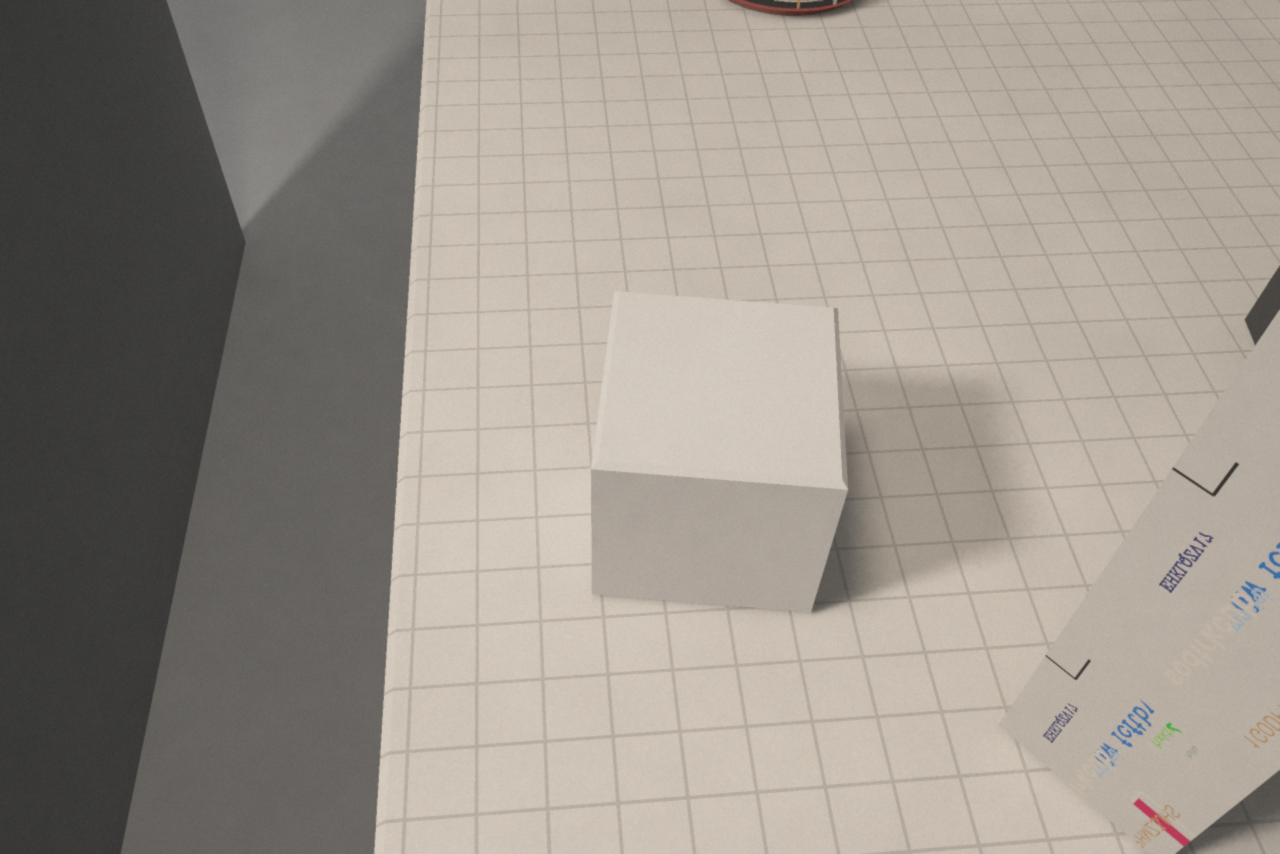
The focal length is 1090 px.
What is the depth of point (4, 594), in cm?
76.4
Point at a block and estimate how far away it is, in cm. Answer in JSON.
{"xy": [717, 452], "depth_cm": 19.6}
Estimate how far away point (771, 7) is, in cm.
37.0
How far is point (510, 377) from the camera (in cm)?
26.7
